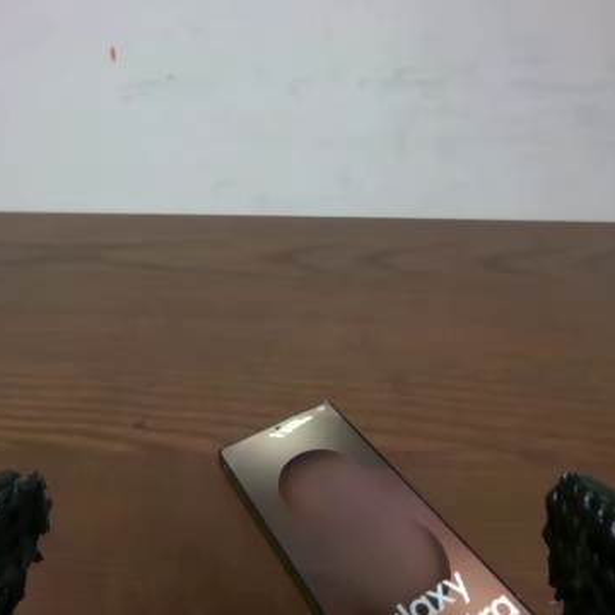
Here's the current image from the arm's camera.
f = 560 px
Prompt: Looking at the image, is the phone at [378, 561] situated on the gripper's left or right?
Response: I'd say right.

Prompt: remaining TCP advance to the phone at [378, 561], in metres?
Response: 0.107 metres along the approach axis.

